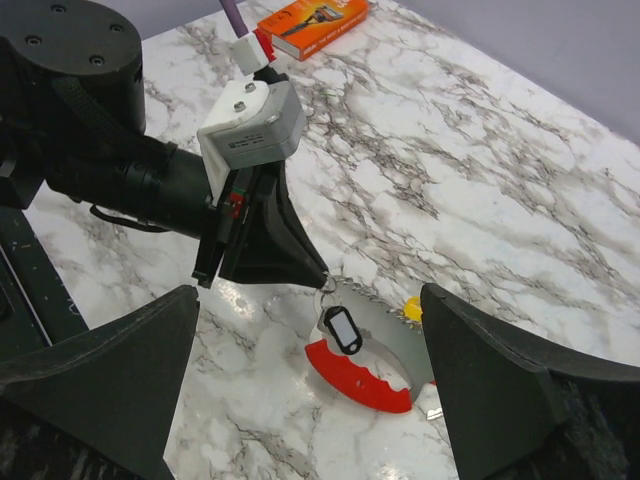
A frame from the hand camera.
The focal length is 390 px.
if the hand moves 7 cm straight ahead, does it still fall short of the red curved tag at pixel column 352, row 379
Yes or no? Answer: no
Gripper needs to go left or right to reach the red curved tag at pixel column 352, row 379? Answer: right
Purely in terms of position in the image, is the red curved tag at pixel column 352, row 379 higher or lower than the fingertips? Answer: lower
